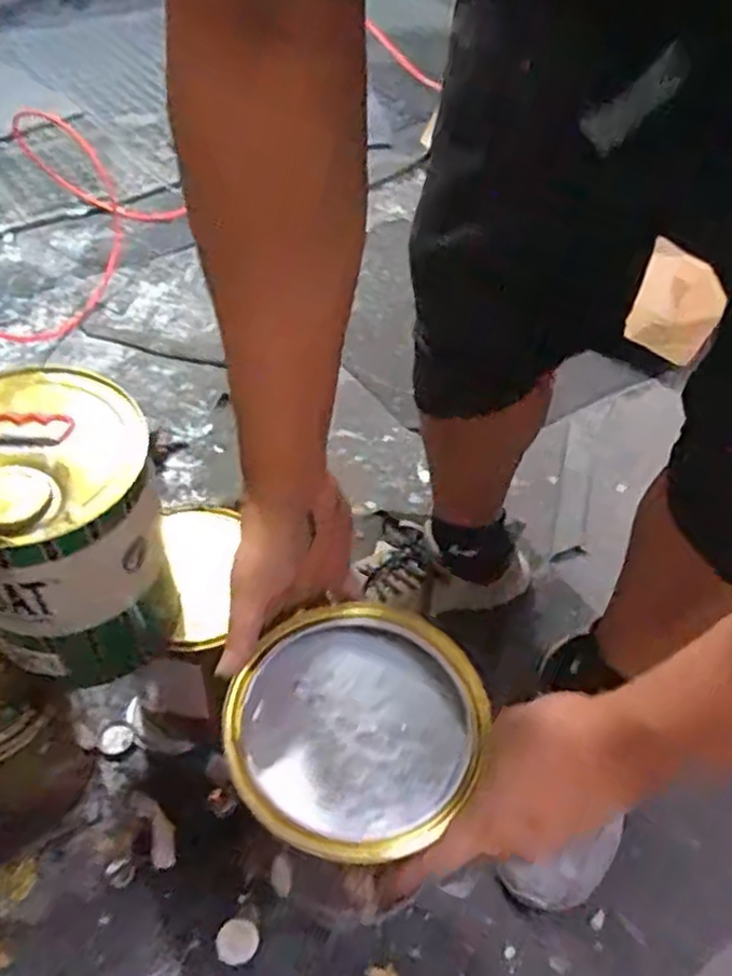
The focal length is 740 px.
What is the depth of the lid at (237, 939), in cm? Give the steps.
Edge pixels: (238, 916), (238, 966)
Real size ≈ 4.6 cm
Size in the image = 966 - 916 = 50 px
Depth = focal length × real size / size in the image = 740 × 4.6 / 50 = 68.1 cm
